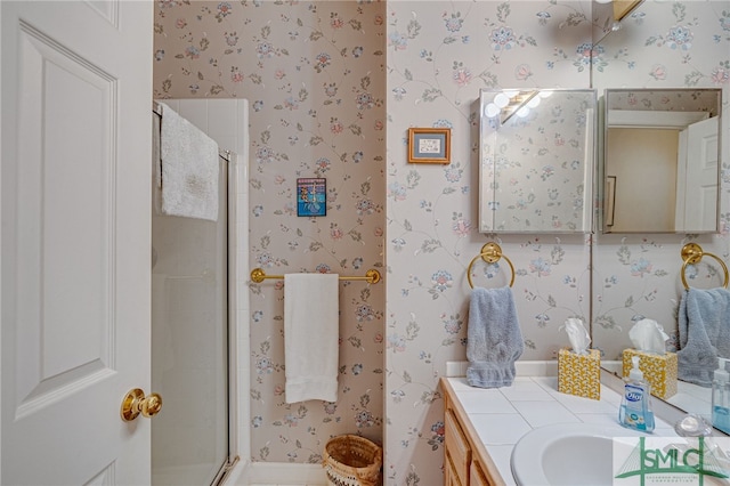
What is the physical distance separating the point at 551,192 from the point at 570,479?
88 cm

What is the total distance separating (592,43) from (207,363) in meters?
1.95

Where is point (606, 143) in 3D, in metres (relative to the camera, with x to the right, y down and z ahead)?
(0.84, -0.35, 1.22)

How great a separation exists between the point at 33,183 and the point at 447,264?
111cm

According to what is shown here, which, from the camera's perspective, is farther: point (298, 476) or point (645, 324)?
point (298, 476)

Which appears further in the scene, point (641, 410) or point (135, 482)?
point (641, 410)

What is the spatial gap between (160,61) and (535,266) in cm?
202

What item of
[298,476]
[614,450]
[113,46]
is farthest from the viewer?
[298,476]

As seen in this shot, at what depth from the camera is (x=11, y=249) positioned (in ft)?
1.60

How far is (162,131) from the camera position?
3.37ft

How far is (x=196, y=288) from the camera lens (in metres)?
1.41

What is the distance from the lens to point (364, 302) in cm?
175

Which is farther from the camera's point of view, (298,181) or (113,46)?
(298,181)

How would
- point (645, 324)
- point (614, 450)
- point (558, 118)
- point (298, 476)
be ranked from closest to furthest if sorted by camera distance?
1. point (614, 450)
2. point (645, 324)
3. point (558, 118)
4. point (298, 476)

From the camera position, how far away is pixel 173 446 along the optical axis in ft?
4.02

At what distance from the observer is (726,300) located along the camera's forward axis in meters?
0.81

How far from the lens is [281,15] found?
1.74 m

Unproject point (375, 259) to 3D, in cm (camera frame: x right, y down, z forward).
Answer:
(5, 8, 175)

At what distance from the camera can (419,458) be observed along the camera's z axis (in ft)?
4.21

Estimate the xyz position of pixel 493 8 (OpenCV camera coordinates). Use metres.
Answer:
(0.46, -0.85, 1.27)

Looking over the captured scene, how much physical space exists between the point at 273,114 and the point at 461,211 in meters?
1.07

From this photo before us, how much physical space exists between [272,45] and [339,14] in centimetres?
36

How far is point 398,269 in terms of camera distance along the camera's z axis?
4.23ft
